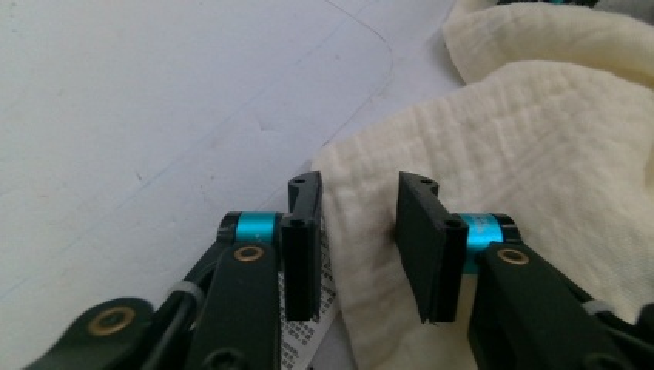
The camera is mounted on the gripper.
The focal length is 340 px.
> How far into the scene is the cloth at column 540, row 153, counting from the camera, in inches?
4.9 inches
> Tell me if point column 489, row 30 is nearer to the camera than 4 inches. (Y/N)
N
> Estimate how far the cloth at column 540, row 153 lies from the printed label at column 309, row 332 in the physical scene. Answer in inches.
4.1 inches
